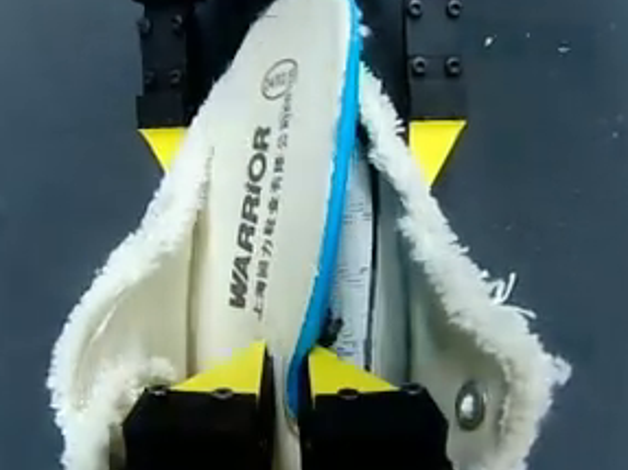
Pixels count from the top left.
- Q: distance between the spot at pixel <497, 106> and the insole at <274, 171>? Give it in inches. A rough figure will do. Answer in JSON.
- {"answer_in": 5}
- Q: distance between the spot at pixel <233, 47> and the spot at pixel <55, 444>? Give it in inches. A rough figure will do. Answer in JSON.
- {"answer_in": 8}
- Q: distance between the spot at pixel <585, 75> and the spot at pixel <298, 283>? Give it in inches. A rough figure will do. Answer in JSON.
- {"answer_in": 7}
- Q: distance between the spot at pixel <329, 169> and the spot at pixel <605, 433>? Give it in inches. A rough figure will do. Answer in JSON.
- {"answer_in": 6}
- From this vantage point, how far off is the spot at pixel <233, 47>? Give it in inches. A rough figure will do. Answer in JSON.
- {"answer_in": 8}
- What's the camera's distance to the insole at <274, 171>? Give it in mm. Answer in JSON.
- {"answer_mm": 119}
